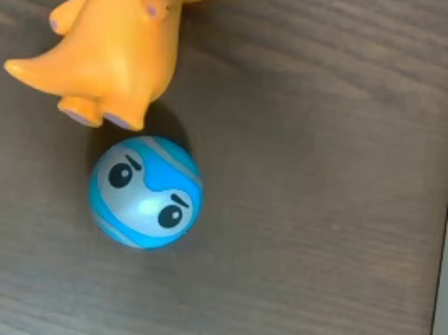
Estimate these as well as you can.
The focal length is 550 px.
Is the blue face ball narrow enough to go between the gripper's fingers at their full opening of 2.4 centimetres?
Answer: no
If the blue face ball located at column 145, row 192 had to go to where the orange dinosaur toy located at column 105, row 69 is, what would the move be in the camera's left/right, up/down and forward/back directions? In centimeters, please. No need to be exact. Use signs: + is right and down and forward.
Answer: (-2, -6, 1)
